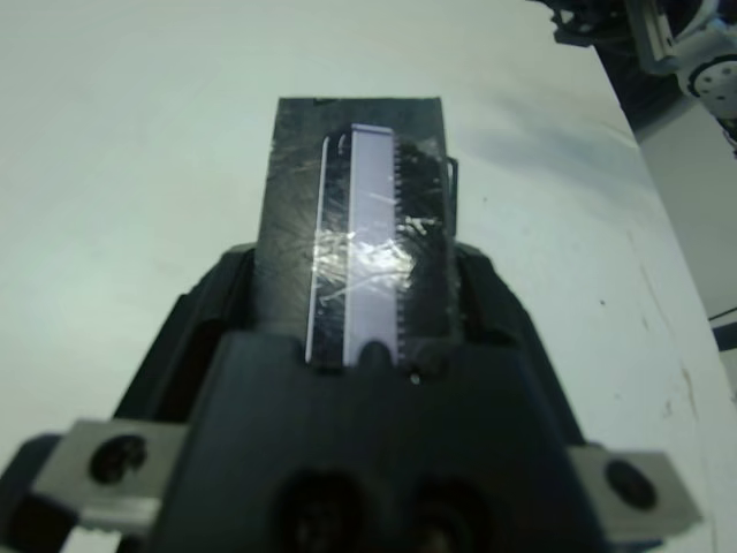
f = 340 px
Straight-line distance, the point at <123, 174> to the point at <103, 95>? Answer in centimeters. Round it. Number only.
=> 6
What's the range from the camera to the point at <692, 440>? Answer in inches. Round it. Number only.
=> 7
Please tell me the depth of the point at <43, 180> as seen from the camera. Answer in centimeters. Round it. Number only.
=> 14
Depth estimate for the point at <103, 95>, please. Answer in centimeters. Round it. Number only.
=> 17
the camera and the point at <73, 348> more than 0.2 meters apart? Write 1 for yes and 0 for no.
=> 0
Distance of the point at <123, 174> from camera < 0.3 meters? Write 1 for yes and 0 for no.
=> 1
